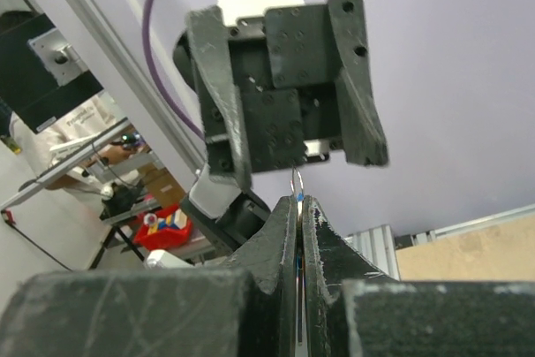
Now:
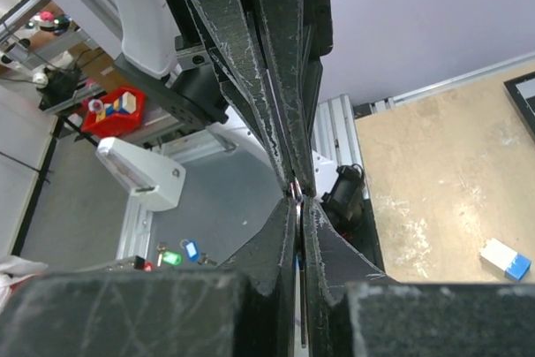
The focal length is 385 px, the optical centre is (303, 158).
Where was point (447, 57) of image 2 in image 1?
[487, 194]
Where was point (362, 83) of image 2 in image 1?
[404, 216]
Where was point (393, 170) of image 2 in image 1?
hidden
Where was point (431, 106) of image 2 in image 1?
[473, 241]
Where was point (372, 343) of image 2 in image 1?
on the gripper
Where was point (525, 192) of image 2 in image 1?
out of view
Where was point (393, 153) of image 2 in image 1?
hidden
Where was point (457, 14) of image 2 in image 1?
[494, 155]
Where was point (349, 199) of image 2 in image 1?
hidden
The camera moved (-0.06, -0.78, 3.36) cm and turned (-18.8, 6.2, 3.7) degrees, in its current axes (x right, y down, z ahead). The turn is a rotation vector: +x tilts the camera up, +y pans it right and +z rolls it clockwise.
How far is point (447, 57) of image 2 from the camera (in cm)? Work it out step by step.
In image 1: (487, 194)
Lens distortion: small
With the camera's turn undone = (487, 194) rotated by (18.8, -6.2, -3.7) degrees = (440, 56)
Parallax in x = 440 - 447 = -7 px, too small to triangulate
Depth ≈ 78.6 cm
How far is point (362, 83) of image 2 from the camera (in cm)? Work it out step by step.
In image 1: (404, 216)
Lens distortion: small
With the camera's turn undone = (404, 216) rotated by (18.8, -6.2, -3.7) degrees = (360, 83)
Parallax in x = 360 - 362 = -2 px, too small to triangulate
Depth ≈ 83.4 cm
